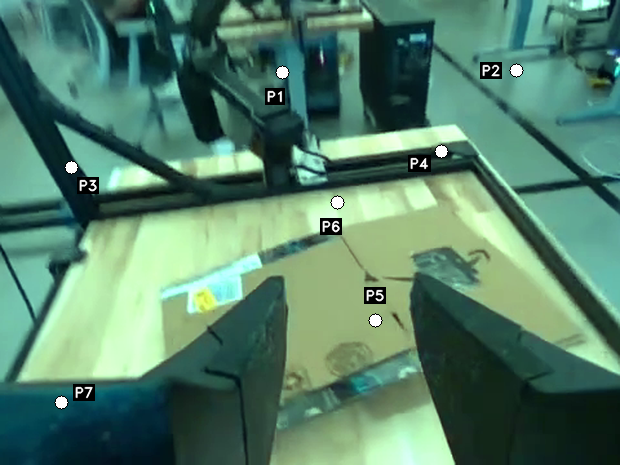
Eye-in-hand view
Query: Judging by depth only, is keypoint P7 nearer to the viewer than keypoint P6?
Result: yes
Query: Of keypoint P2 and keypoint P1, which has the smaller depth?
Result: keypoint P1
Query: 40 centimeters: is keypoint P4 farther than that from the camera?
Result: yes
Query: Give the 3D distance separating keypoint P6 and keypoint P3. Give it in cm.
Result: 45.8 centimeters
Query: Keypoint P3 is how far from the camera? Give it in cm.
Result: 70.8 centimeters
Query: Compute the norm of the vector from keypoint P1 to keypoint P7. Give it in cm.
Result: 228.1 centimeters
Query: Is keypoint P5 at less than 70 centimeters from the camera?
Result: yes
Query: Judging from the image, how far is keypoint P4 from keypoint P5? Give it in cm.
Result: 45.3 centimeters
